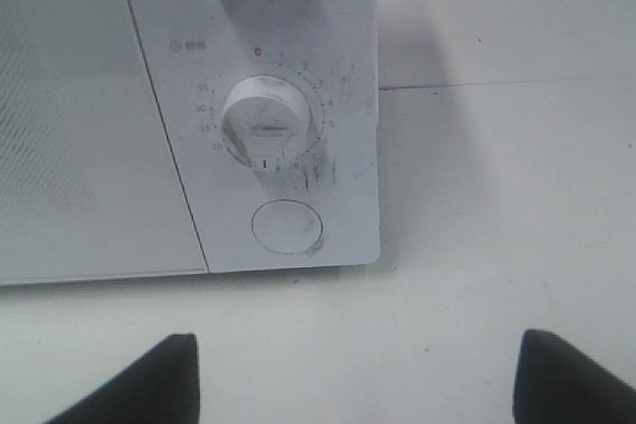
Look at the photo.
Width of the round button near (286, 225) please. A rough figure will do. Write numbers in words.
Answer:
Four centimetres.
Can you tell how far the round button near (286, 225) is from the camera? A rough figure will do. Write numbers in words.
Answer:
Twenty-eight centimetres.
